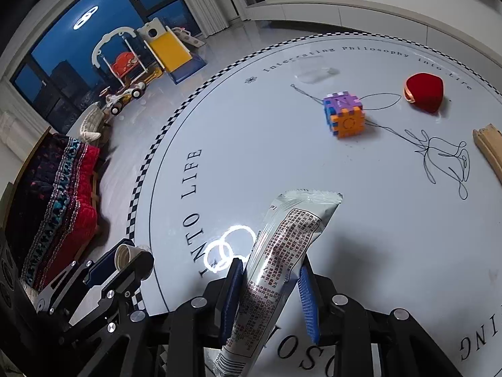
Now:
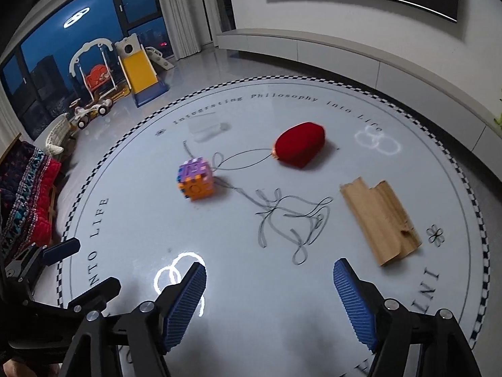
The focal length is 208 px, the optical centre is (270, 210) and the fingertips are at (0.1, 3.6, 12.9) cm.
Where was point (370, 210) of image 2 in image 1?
out of view
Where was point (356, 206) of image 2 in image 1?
[494, 150]
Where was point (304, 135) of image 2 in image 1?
[429, 83]
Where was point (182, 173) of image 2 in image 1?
[333, 105]
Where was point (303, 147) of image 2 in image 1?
[435, 93]
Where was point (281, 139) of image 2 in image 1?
[410, 84]
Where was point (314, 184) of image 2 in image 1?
[447, 128]
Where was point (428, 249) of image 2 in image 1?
out of view
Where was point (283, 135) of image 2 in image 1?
[408, 81]
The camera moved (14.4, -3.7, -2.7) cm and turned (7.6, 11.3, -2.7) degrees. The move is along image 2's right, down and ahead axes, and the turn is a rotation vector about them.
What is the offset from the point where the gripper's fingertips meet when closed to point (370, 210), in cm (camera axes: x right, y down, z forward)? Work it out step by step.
In image 1: out of view, so can't triangulate
Depth: about 19.5 cm
Right of the camera: about 10.2 cm
Down from the camera: about 0.0 cm
Offset = (right, down, depth) - fingertips = (10.2, 0.0, 19.5) - (0.1, 3.6, 12.9) = (10.1, -3.6, 6.6) cm
Would the fingertips close on that exact spot? no
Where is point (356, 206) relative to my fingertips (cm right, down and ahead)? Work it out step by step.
In image 1: (494, 150)
Lens distortion: too large to triangulate
Depth: about 20.6 cm
Right of the camera: about 9.1 cm
Down from the camera: about -0.4 cm
Offset = (right, down, depth) - fingertips = (9.1, -0.4, 20.6) - (0.1, 3.6, 12.9) = (9.0, -4.0, 7.7) cm
Would the fingertips close on that exact spot? no
